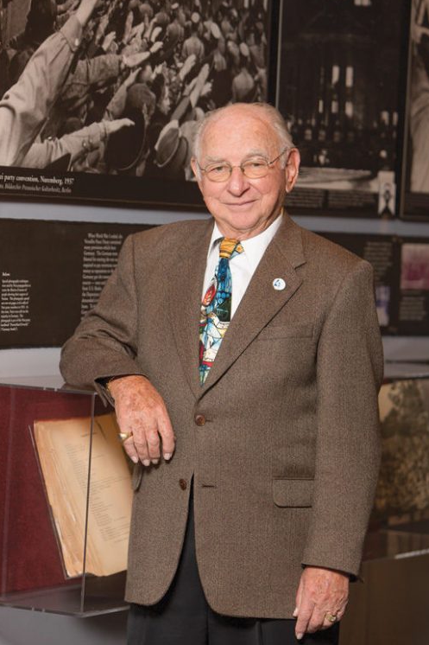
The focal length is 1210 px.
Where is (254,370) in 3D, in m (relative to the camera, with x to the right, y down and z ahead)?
(0.10, 0.12, 2.92)

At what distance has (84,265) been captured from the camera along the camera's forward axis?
4.04m

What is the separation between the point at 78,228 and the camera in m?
4.01

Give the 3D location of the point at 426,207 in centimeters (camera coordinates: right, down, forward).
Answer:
(90, -49, 513)

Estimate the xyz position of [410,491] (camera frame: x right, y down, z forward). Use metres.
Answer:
(0.74, 0.63, 4.56)

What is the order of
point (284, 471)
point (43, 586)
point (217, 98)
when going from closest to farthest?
point (284, 471) < point (43, 586) < point (217, 98)

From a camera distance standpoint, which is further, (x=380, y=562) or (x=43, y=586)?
(x=380, y=562)

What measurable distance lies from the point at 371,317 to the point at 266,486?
1.58ft

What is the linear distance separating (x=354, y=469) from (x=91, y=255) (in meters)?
1.51

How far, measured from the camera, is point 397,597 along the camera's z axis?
5110 mm

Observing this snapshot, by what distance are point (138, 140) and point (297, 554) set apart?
170 cm

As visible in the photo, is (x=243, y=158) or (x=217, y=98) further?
(x=217, y=98)

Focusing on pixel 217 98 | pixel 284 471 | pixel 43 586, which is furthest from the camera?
pixel 217 98

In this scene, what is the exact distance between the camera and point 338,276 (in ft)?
9.64

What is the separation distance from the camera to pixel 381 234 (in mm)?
5014

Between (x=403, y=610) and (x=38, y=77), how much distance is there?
2.75 m

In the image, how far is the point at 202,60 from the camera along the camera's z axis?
13.9ft

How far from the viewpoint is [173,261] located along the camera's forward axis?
10.4 ft

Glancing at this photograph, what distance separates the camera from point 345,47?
4.77 meters

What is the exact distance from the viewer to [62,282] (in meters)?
3.98

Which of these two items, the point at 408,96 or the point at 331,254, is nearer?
the point at 331,254

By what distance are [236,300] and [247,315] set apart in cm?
9

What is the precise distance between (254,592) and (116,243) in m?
1.58
